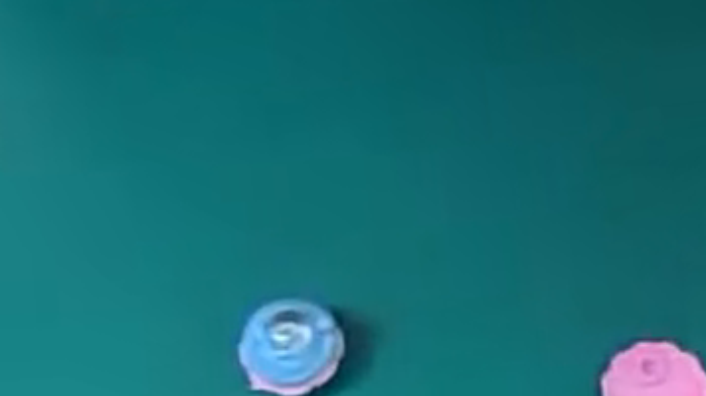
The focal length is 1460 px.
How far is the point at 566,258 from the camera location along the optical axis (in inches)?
15.05

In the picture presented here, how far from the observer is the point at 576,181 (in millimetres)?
390

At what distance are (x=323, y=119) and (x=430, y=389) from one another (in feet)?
0.282

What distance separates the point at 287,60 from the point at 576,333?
11.1cm

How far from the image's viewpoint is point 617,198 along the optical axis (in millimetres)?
387

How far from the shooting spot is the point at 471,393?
1.184 ft

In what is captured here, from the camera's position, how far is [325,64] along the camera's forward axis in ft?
1.339

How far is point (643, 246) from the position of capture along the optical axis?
38.2cm

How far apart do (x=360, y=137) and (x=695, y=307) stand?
0.335 feet

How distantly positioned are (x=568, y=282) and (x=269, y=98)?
97mm

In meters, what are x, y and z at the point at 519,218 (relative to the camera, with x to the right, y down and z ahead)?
(0.045, 0.006, 0.389)

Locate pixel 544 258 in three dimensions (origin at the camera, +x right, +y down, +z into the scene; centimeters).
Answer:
(5.1, 1.6, 38.3)

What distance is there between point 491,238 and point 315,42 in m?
0.076

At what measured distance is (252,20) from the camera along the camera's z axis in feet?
1.351

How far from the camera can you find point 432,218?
393 mm

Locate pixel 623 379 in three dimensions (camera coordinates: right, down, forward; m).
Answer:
(0.059, 0.040, 0.315)

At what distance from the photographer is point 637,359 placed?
12.45 inches

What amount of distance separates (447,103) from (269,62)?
0.051 m
